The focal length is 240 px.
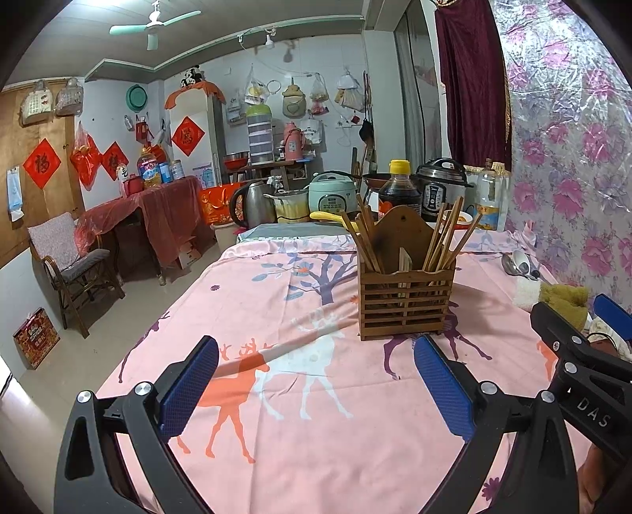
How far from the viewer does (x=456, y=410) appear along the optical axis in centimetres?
6.7

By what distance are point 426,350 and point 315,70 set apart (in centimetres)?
277.0

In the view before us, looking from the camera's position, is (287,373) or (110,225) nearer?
(287,373)

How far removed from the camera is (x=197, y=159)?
2126 mm

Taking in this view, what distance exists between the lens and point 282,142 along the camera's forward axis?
7.092 feet

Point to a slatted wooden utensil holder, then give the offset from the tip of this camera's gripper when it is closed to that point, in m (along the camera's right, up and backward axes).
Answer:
(404,302), offset (0.132, -0.015, -0.218)

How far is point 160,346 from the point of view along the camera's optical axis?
1.213 feet

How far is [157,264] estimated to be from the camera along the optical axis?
164.6 centimetres

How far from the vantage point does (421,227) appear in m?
0.36

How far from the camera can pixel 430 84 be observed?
1708 mm

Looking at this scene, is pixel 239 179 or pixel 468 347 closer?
pixel 468 347

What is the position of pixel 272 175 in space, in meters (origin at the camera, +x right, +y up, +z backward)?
(-0.426, 0.894, -2.180)

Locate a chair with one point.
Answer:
(66,265)

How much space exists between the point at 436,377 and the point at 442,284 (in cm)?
28.3

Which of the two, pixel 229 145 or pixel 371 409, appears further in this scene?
pixel 229 145

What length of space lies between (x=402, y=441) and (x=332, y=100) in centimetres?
266.7

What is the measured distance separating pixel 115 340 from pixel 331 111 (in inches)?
107.02

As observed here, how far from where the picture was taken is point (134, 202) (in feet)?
4.06

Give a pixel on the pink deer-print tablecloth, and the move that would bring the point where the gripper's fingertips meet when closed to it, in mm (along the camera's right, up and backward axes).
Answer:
(300, 395), offset (-23, -133, -162)

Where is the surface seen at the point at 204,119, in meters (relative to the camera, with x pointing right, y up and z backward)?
(-1.142, 1.510, -1.927)
